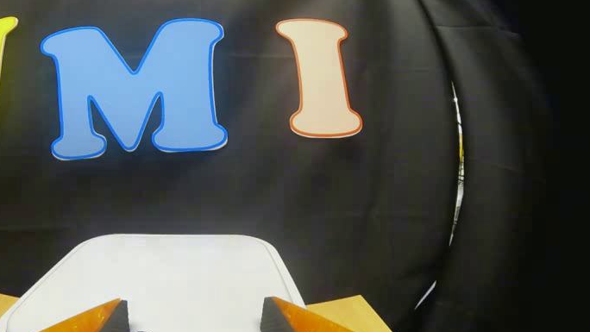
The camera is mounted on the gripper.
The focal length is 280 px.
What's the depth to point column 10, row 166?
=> That's 318 millimetres.
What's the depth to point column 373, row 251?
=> That's 653 millimetres.
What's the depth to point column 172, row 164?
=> That's 471 millimetres.
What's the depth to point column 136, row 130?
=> That's 430 millimetres.
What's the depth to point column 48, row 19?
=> That's 305 millimetres.
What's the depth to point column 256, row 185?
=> That's 544 millimetres.
